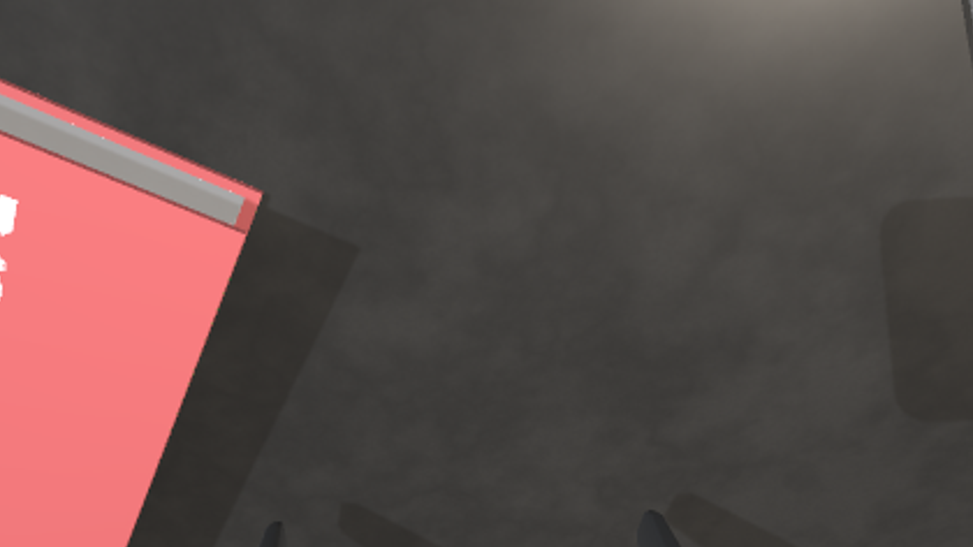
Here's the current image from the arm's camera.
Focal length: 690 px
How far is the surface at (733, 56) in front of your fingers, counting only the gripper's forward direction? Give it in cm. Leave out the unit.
2.0

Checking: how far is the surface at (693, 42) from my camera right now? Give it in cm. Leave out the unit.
8.6

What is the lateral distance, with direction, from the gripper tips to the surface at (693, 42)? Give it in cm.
right 2.7

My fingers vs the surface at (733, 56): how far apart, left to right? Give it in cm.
right 3.3

